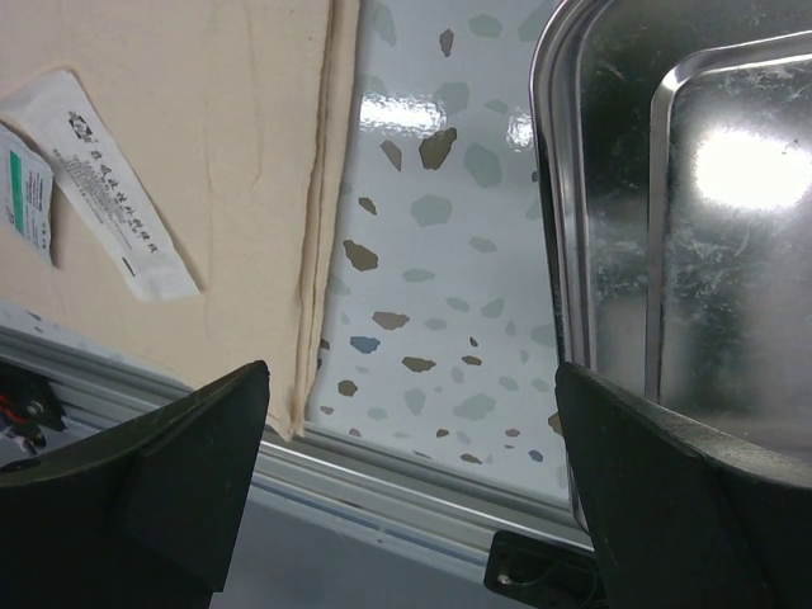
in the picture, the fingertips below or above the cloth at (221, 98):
below
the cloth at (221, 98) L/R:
left
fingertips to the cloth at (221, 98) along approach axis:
0.13 m
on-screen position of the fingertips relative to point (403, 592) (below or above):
above
